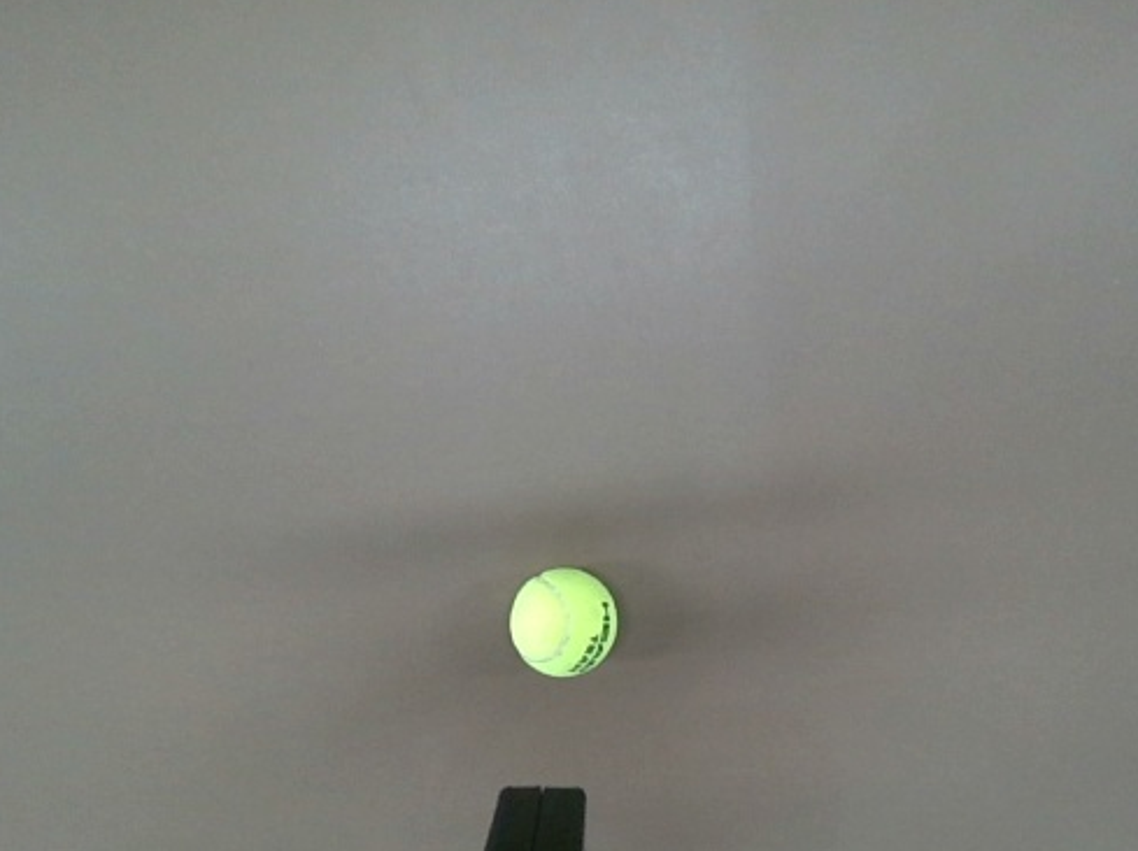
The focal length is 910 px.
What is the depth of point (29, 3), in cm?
50.3
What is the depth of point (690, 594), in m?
0.575
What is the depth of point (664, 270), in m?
0.533
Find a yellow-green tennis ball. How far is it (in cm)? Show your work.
Position in the image: (566, 621)
Endpoints: (563, 568), (563, 675)
Span in pixels = 675 - 568 = 107 px
Actual span: about 6.4 cm
Distance from the camera = focal length * actual span / span in pixels = 910 * 6.4 / 107 = 54.4 cm
